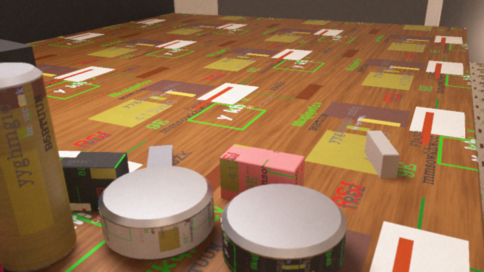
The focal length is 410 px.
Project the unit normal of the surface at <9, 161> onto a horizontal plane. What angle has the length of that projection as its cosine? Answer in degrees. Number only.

0

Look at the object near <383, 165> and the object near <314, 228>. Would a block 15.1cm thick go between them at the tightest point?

Nope.

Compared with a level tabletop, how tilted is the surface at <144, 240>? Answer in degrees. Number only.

90

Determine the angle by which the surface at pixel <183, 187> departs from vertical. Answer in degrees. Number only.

90

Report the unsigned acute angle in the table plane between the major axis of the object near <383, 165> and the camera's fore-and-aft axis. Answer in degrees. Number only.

1

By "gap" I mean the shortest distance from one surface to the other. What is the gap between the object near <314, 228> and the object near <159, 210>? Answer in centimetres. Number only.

1.3

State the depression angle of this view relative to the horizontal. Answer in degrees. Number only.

23

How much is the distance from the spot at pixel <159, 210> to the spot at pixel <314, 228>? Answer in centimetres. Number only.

10.6

